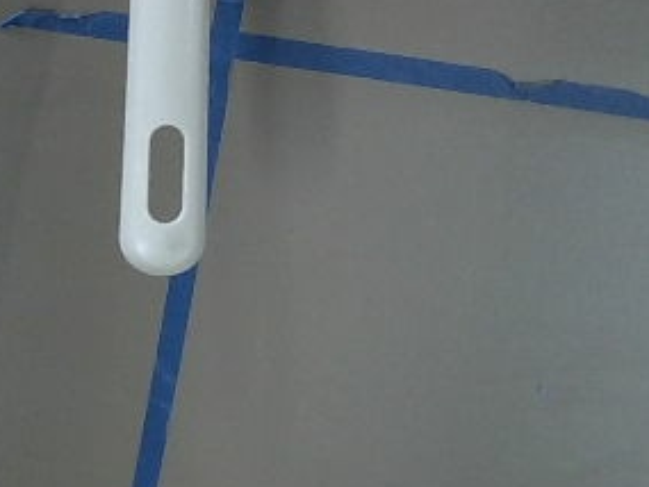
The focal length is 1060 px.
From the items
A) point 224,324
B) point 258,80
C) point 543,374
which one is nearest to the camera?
point 258,80

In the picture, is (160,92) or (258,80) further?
(258,80)

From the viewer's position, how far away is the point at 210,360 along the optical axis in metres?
0.404

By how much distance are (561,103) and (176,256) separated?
0.583 feet

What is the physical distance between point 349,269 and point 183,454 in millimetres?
97

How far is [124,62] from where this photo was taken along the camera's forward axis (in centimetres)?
36.4

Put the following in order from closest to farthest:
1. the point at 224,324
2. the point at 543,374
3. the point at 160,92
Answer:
the point at 160,92
the point at 224,324
the point at 543,374

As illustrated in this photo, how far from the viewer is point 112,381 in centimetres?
39.8

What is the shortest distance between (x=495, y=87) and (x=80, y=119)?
0.151 meters

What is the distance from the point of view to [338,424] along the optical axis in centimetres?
42.3

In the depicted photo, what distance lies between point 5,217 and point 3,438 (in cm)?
8.7

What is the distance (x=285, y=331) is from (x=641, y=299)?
0.140 meters

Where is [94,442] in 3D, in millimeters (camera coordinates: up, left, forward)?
(-77, 88, 403)

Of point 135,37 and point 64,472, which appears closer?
point 135,37

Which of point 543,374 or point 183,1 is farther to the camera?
point 543,374

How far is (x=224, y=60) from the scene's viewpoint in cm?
37.1

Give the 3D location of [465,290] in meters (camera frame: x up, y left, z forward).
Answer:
(-0.018, -0.053, 0.419)

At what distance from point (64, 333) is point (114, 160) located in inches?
2.71

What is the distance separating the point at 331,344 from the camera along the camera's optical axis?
1.355ft

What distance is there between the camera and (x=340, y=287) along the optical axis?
0.407m

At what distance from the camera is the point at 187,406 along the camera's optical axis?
407 mm

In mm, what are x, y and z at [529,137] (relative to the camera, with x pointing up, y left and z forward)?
(40, -75, 406)

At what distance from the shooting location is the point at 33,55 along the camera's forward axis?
1.170ft
